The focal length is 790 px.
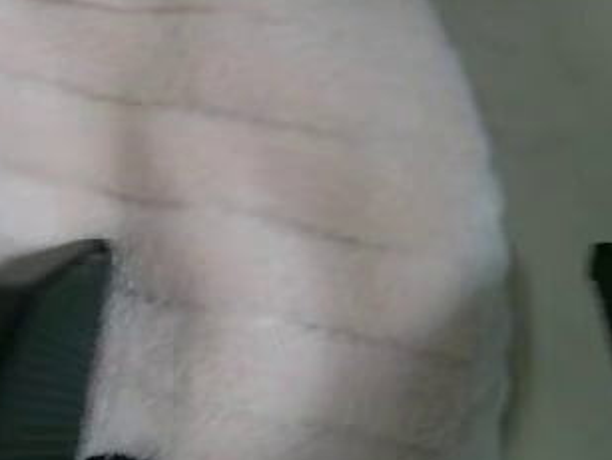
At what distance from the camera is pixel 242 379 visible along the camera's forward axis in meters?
0.10

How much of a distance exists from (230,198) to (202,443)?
3.1 centimetres

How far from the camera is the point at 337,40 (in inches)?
4.41

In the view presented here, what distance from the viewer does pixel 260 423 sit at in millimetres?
98

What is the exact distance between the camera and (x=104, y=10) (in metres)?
0.11

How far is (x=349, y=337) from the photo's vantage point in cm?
10.2

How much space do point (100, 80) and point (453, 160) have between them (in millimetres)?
51

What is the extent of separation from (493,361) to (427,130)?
33 mm

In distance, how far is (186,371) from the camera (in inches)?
3.88

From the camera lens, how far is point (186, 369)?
0.10 metres

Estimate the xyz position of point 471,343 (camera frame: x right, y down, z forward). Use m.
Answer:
(0.023, 0.016, 0.109)

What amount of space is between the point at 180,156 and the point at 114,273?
18 mm

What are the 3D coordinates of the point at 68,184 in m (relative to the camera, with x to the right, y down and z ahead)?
(-0.031, -0.006, 0.101)

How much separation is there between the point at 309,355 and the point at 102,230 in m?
0.03

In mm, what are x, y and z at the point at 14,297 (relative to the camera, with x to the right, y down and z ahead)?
(-28, 7, 75)

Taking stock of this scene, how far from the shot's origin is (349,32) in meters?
0.11

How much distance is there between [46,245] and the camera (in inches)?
3.84

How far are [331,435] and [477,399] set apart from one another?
2.2 centimetres
